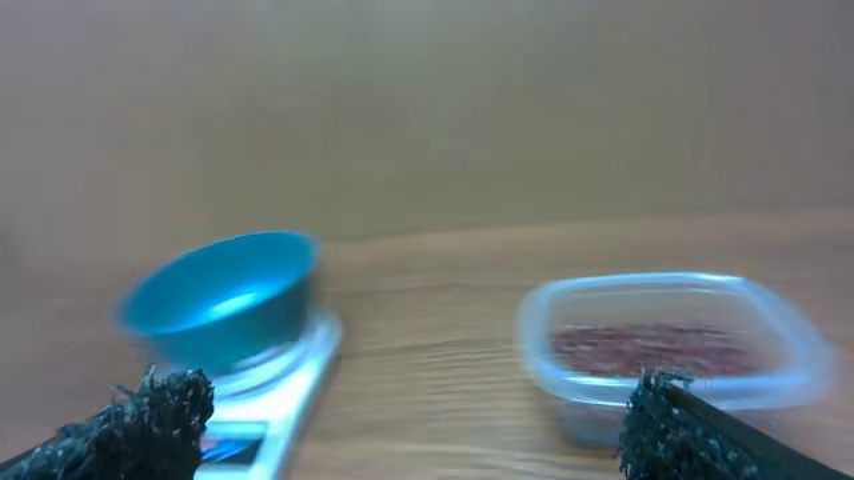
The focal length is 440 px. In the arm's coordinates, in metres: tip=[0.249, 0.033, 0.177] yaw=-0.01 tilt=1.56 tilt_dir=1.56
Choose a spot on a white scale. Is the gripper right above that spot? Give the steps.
White scale: pixel (264, 395)
Where the gripper would land: below the picture
Gap right in the picture ≈ -0.157 m
Gap up in the picture ≈ 0.190 m
Picture right, in the arm's axes = (cos(yaw), sin(yaw)) = (cos(-0.01), sin(-0.01)) = (1.000, -0.010)
Picture up, in the arm's axes = (-sin(yaw), cos(yaw)) = (0.010, 1.000)
Move = gap right × picture right + gap up × picture up = -0.157 × (1.000, -0.010) + 0.190 × (0.010, 1.000) = (-0.155, 0.192) m
Goal = tip + move = (0.249, 0.033) + (-0.155, 0.192) = (0.094, 0.225) m
Length of the move = √((-0.155)² + 0.192²) = 0.247 m
Lined up (within 0.02 m)? 0.247 ≥ 0.02, so no
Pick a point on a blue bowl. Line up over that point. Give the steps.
Blue bowl: pixel (223, 302)
Where the gripper would land: below the picture
Gap right in the picture ≈ -0.234 m
Gap up in the picture ≈ 0.306 m
Picture right, in the arm's axes = (cos(yaw), sin(yaw)) = (cos(-0.01), sin(-0.01)) = (1.000, -0.010)
Picture up, in the arm's axes = (-sin(yaw), cos(yaw)) = (0.010, 1.000)
Move = gap right × picture right + gap up × picture up = -0.234 × (1.000, -0.010) + 0.306 × (0.010, 1.000) = (-0.231, 0.308) m
Goal = tip + move = (0.249, 0.033) + (-0.231, 0.308) = (0.018, 0.341) m
Length of the move = √((-0.231)² + 0.308²) = 0.385 m
Lined up before the move (within 0.02 m)? 0.385 ≥ 0.02, so no
